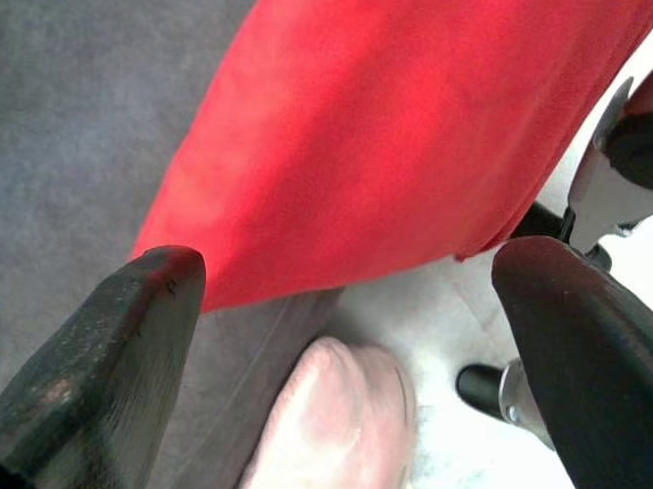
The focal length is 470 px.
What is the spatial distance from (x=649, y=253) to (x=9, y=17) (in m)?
0.80

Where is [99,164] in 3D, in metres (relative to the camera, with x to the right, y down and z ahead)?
(-0.181, -0.064, 0.364)

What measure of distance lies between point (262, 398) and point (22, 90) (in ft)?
1.13

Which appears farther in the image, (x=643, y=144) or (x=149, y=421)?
(x=643, y=144)

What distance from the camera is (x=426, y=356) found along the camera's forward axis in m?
0.68

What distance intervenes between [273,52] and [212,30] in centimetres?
27.5

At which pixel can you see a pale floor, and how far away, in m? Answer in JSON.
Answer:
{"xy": [486, 444], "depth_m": 0.638}

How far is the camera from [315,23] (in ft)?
0.46

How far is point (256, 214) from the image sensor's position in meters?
0.17

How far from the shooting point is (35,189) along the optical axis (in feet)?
1.22

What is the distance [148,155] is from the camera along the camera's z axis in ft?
1.18

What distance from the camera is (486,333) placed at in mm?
667

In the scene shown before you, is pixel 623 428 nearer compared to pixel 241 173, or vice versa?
pixel 623 428

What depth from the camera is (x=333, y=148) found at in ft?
0.56

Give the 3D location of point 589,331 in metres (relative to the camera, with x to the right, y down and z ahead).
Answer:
(0.040, 0.013, 0.071)

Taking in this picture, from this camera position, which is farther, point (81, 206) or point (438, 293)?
point (438, 293)

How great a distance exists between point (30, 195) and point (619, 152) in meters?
0.44

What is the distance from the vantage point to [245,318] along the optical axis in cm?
37.4
